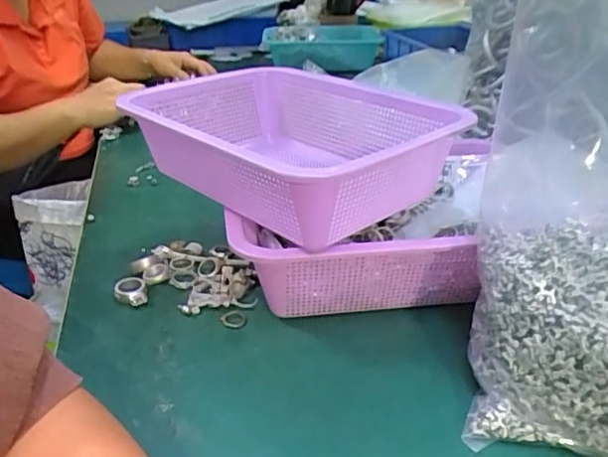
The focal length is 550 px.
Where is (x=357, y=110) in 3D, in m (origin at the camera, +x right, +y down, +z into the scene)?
(0.050, -0.111, 0.522)

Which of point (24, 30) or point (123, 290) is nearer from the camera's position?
point (123, 290)

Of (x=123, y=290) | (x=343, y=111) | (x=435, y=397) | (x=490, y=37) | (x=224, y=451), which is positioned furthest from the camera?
(x=490, y=37)

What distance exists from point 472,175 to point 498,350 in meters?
0.281

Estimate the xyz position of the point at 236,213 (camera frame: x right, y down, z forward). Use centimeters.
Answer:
(-5.2, -1.2, 42.8)

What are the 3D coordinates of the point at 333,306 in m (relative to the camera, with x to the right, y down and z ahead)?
(0.024, 0.063, 0.448)

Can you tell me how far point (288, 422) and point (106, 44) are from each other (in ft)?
2.975

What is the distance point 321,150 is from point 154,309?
0.743 ft

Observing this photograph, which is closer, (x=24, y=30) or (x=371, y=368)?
(x=371, y=368)

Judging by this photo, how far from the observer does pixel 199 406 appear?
0.368 m

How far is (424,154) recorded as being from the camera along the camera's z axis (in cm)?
39.3

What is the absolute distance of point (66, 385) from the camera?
0.281m

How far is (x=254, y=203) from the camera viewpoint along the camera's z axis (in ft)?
1.283

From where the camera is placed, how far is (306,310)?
0.444m

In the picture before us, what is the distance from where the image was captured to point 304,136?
550 mm

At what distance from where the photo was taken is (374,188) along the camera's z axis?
380mm

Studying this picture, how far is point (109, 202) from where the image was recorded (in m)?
0.646

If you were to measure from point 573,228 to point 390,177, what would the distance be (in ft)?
0.460

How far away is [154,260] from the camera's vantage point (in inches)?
19.70

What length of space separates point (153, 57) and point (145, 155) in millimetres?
356

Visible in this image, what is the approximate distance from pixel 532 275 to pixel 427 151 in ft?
0.374

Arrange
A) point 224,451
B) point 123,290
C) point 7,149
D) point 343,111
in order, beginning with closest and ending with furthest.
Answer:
point 224,451 < point 123,290 < point 343,111 < point 7,149

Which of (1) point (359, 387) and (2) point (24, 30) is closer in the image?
(1) point (359, 387)
